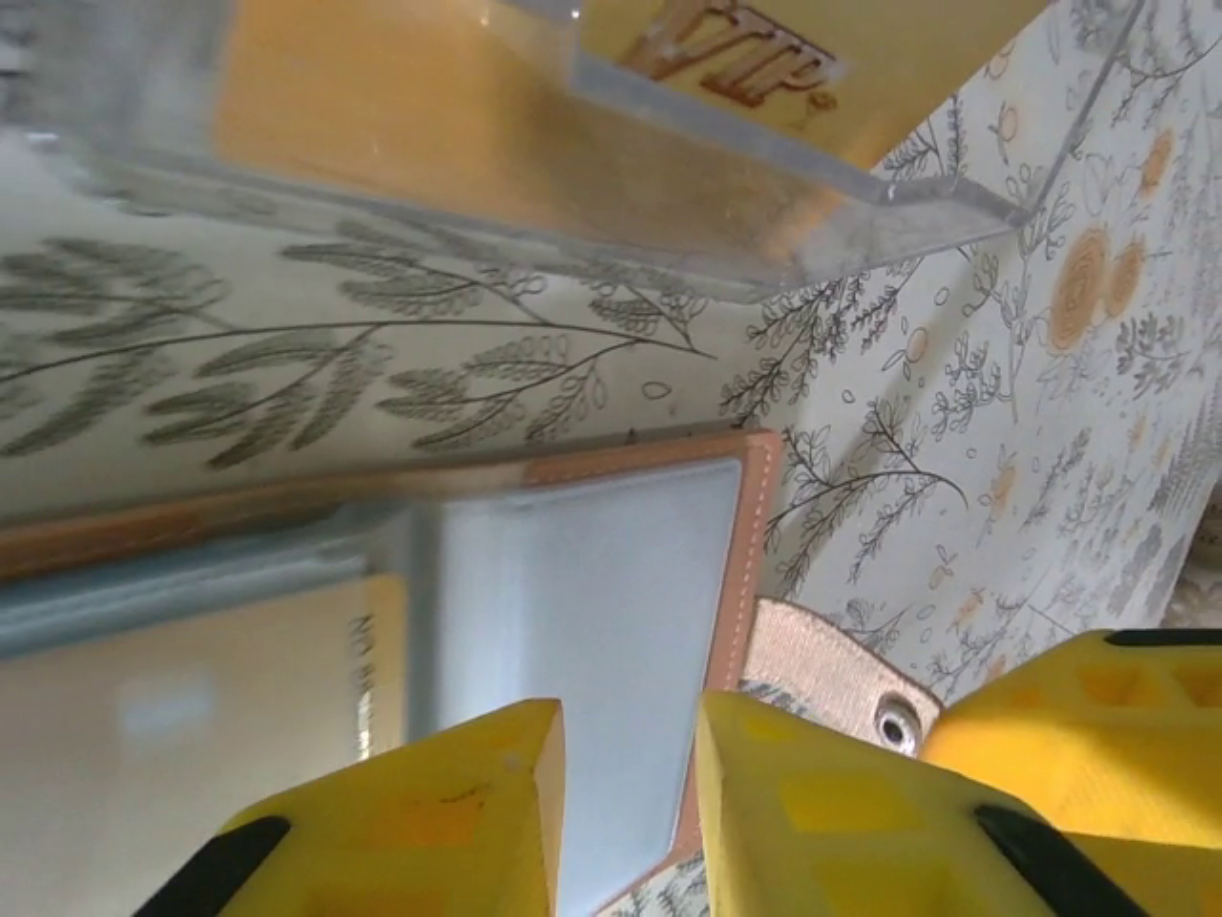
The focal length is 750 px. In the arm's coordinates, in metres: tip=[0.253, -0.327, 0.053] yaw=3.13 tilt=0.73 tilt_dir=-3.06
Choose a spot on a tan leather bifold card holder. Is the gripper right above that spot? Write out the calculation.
Tan leather bifold card holder: pixel (579, 577)
Going straight down, the gripper lands at: (516, 641)
Offset right in the picture ≈ 0.012 m
Offset up in the picture ≈ 0.006 m
Picture right, in the arm's axes = (cos(yaw), sin(yaw)) = (cos(3.13), sin(3.13)) = (-1.000, 0.012)
Picture up, in the arm's axes = (-sin(yaw), cos(yaw)) = (-0.012, -1.000)
Move = offset right × picture right + offset up × picture up = 0.012 × (-1.000, 0.012) + 0.006 × (-0.012, -1.000) = (-0.012, -0.006) m
New position = tip + move = (0.253, -0.327) + (-0.012, -0.006) = (0.241, -0.333) m
Length of the move = √((-0.012)² + (-0.006)²) = 0.013 m
Lined up (within 0.02 m)? 0.013 < 0.02, so yes
